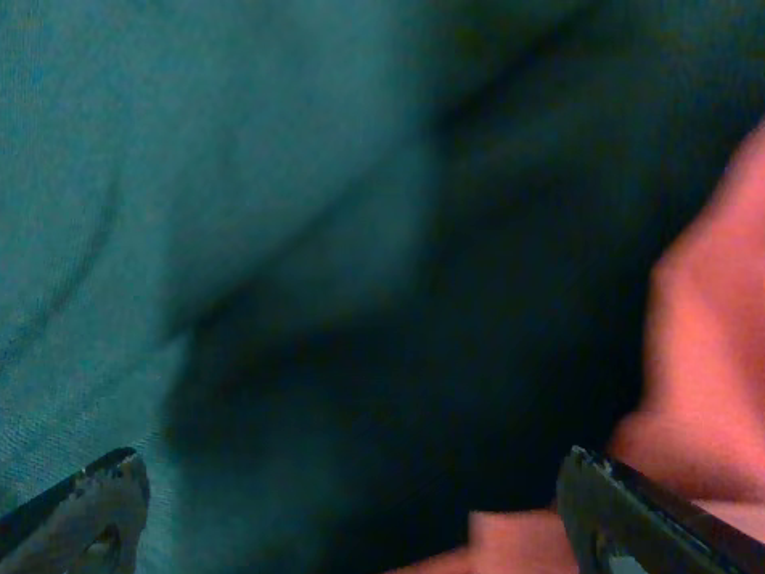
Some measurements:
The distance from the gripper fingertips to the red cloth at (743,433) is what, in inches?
3 in
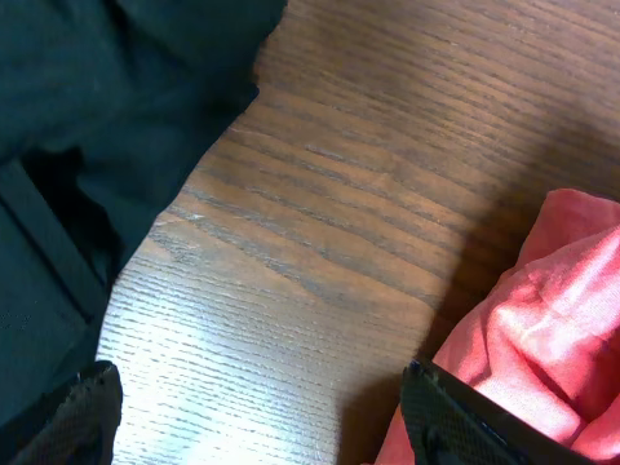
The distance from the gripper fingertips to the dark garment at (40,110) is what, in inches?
6 in
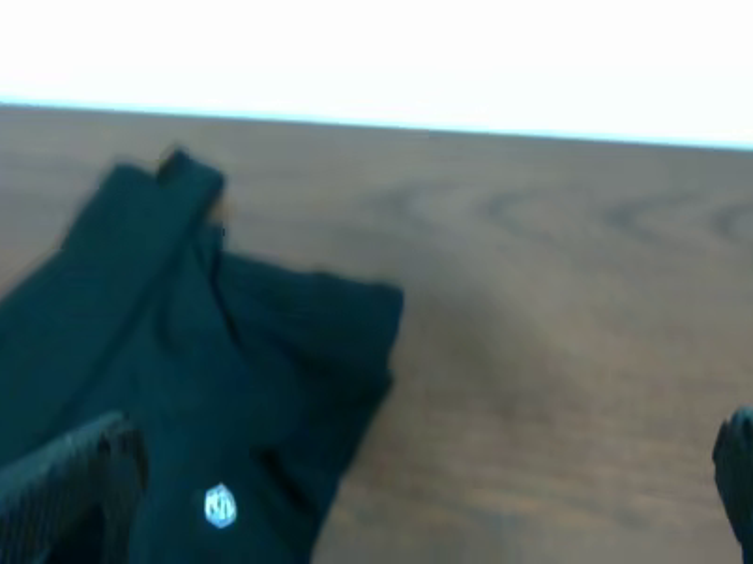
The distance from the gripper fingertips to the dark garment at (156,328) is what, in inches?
15 in
